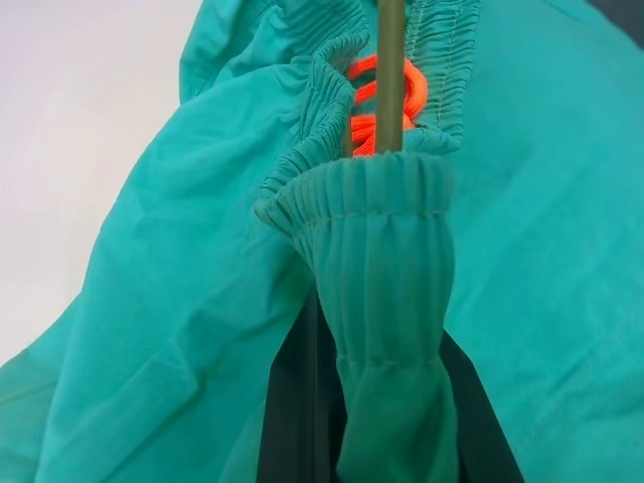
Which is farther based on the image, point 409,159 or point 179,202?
point 179,202

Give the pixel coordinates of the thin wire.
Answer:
(389, 70)

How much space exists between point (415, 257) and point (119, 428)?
106 mm

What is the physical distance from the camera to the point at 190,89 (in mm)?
158

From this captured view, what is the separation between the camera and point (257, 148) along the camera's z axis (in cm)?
14.0

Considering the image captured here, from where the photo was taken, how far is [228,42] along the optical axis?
0.153 meters

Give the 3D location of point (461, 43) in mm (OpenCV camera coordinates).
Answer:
(44, -63, 124)

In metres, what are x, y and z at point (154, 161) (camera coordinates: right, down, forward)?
(-0.061, -0.030, 0.143)

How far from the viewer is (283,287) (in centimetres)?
11.2

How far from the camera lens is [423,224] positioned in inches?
2.26

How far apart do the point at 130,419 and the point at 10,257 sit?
151 mm

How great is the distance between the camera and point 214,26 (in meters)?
0.154

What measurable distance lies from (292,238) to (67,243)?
0.602 feet

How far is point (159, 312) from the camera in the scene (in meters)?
0.124

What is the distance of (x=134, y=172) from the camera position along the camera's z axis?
144mm

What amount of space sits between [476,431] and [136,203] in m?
0.128

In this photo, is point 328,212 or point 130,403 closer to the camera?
point 328,212
